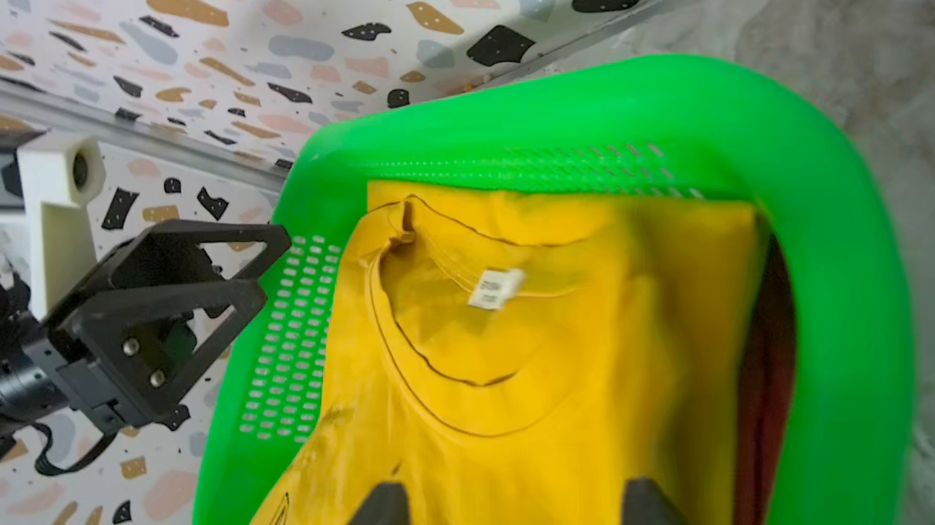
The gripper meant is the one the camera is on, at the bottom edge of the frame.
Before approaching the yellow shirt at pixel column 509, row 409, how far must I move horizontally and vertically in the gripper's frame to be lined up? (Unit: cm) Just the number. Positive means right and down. -0.4, 5.9
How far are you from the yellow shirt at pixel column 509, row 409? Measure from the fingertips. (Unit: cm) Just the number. 9.8
